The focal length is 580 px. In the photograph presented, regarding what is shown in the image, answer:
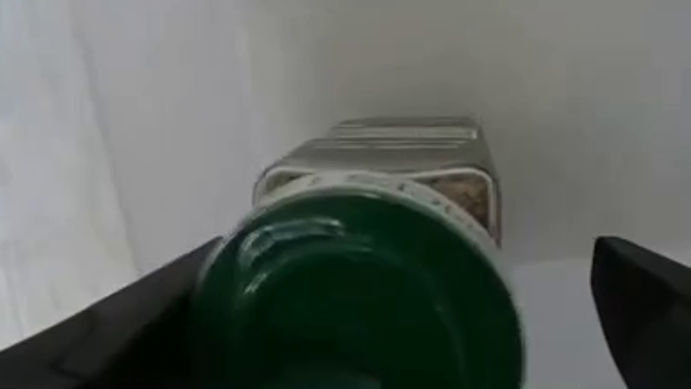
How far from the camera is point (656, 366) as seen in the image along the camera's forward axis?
0.280 feet

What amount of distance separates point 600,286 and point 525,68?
8.1cm

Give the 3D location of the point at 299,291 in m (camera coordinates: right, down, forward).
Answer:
(-0.006, 0.012, 0.075)

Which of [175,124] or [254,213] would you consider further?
[175,124]

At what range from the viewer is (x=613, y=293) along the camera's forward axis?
0.320 ft

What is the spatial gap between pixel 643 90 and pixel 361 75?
81 millimetres

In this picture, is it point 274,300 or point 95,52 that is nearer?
point 274,300

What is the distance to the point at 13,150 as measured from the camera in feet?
0.669

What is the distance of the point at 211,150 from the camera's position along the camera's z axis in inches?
7.45

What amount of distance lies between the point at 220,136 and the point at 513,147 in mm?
92

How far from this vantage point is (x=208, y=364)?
0.080 meters

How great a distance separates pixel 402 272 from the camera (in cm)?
7.2

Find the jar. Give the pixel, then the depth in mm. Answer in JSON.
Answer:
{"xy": [365, 307], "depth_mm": 74}

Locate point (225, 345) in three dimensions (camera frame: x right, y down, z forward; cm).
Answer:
(-1.6, 2.0, 7.9)

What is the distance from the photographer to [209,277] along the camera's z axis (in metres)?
0.079

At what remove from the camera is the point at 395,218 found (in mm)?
73

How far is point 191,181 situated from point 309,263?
0.421ft

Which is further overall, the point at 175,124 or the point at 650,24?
the point at 175,124
